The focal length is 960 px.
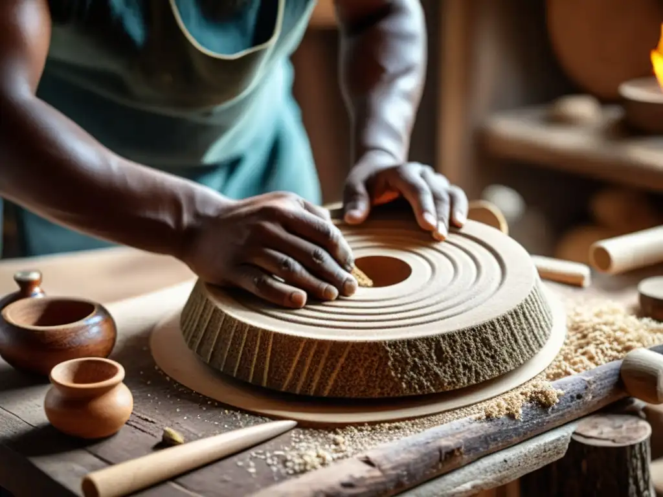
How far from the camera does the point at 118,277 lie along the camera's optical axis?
2.16 m

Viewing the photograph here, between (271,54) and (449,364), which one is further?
(271,54)

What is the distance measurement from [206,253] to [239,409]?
24cm

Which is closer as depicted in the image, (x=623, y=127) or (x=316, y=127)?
(x=623, y=127)

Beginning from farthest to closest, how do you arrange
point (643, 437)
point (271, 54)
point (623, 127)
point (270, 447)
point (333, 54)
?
point (333, 54) → point (623, 127) → point (271, 54) → point (643, 437) → point (270, 447)

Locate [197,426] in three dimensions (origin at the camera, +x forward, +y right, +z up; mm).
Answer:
(1227, -170, -226)

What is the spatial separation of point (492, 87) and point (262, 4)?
1.41 m

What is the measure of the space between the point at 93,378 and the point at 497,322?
0.53 meters

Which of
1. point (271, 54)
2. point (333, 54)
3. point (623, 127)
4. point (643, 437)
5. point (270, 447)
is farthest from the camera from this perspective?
point (333, 54)

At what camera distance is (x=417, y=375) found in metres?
1.24

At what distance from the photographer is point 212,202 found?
4.61ft

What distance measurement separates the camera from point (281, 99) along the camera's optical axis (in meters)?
2.19

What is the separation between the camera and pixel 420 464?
3.60 ft

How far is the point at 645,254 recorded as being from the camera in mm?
1694

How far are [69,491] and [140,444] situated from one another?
0.12 m

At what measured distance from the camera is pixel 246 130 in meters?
2.09

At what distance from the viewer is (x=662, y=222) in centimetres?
292

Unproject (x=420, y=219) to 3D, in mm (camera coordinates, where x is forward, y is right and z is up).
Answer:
(1563, 145, 47)

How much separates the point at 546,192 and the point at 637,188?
0.36 metres

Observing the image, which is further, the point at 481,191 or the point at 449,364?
the point at 481,191

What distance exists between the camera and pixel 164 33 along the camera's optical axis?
5.71ft

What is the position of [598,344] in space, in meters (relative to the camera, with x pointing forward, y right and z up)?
(1.43, 0.40, -0.14)

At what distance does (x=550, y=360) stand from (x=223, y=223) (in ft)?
1.66
